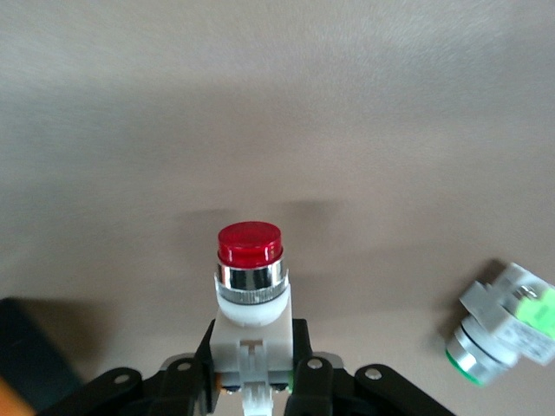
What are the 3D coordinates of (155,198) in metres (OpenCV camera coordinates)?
(-0.058, -0.006, 0.157)

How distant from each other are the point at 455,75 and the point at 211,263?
141 millimetres

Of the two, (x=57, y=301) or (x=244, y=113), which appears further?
(x=57, y=301)

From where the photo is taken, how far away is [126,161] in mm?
150

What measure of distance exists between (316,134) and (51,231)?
0.442 feet

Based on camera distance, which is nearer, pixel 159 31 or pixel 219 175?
pixel 159 31

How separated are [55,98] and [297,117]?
0.334 feet

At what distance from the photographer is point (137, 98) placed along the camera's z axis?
14.0cm

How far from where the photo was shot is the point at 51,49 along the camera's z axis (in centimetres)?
13.2

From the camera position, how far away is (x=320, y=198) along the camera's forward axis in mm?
159

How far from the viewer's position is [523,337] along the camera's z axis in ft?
0.52

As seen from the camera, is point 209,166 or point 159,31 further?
point 209,166

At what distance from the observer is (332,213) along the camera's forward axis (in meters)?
0.16

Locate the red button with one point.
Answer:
(250, 277)

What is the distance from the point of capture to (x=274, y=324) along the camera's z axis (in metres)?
0.12

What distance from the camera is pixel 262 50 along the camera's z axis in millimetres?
135

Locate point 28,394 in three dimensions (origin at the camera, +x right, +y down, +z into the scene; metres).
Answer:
(-0.124, 0.090, 0.165)
